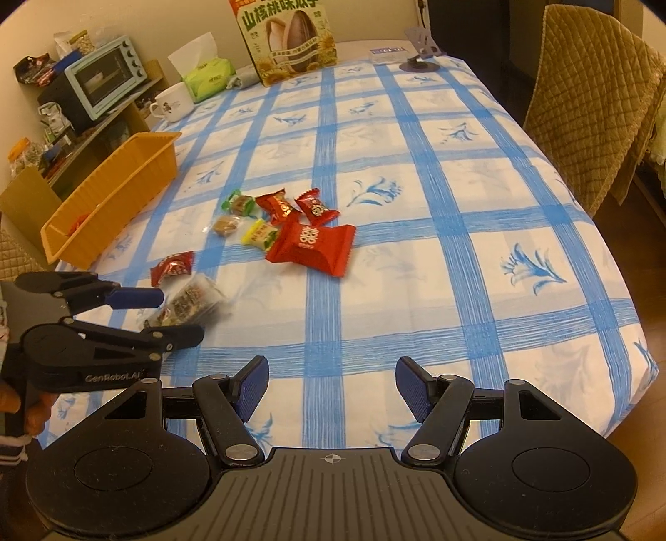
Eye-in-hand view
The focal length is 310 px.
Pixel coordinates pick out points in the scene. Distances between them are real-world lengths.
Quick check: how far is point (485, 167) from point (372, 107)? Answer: 21.8 centimetres
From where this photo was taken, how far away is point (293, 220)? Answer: 26.4 centimetres
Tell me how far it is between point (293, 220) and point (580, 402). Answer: 27.2 centimetres
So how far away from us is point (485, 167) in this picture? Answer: 29.8 centimetres
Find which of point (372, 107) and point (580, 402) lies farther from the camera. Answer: point (372, 107)
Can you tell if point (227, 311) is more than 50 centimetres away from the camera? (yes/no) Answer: no
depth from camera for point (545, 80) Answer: 58.0 centimetres
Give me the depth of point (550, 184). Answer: 26.7 centimetres
